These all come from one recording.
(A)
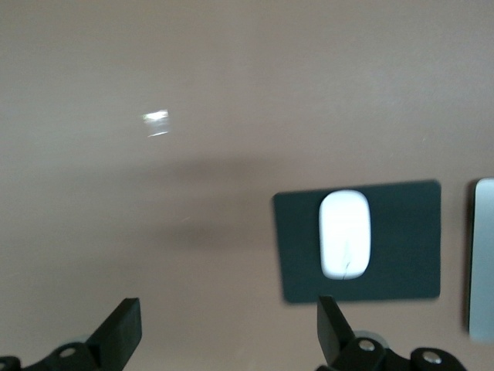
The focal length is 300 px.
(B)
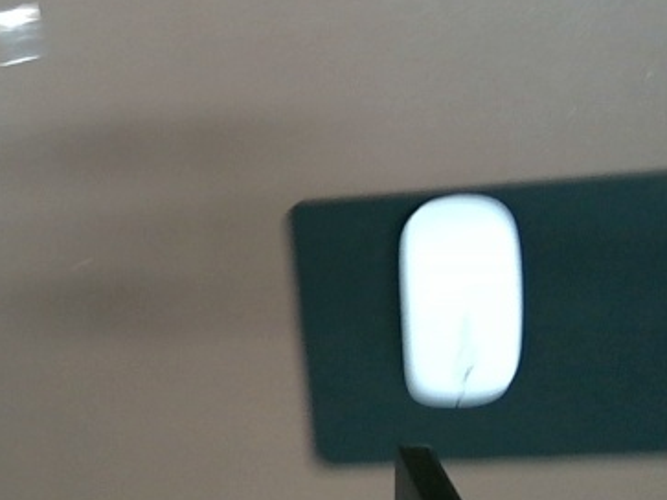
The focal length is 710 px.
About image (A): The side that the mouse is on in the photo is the right.
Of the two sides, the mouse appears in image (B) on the right.
